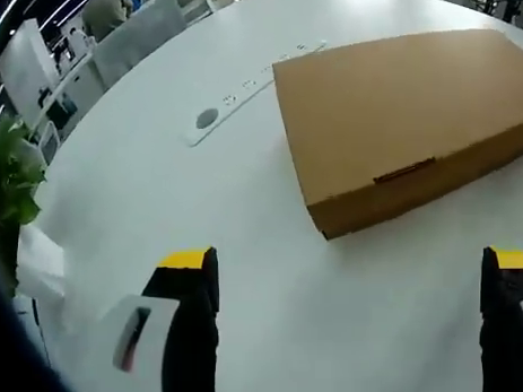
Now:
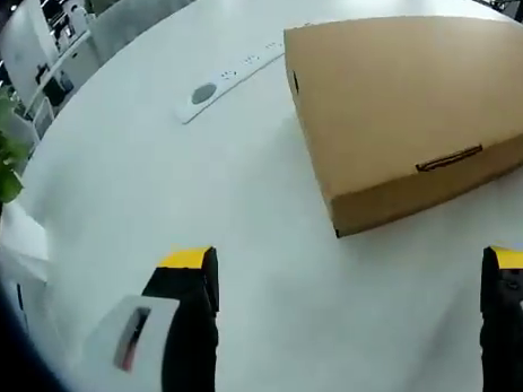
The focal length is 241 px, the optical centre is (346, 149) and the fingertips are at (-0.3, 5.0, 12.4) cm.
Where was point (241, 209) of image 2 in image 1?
[242, 220]
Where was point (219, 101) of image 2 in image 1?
[222, 124]
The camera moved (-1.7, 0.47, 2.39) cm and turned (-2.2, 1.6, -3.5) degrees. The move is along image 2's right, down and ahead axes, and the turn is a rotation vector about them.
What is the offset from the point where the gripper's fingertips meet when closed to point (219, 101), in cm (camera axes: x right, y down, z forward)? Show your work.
In image 1: (222, 124)
Lens distortion: too large to triangulate
Depth by eye ≈ 27.2 cm
Right of the camera ≈ -16.2 cm
Down from the camera ≈ -6.1 cm
Offset = (right, down, depth) − fingertips = (-16.2, -6.1, 27.2) − (-0.3, 5.0, 12.4) = (-15.9, -11.1, 14.8) cm
Would closing now pinch that exact spot? no
